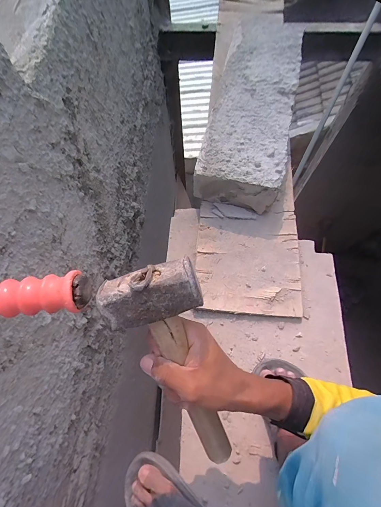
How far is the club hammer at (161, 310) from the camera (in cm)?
29.4
